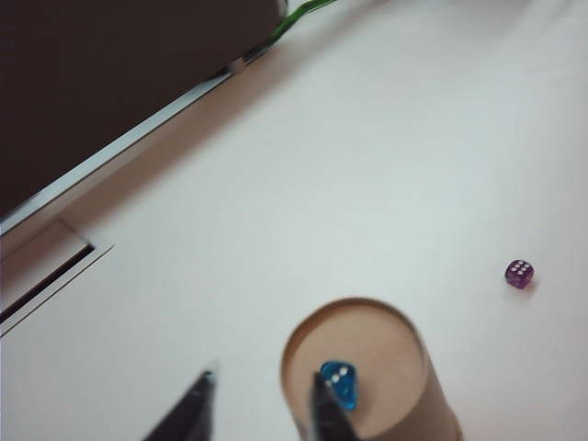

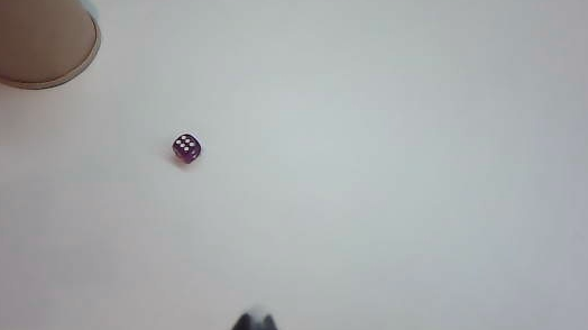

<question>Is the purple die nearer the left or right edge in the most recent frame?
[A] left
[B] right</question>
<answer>A</answer>
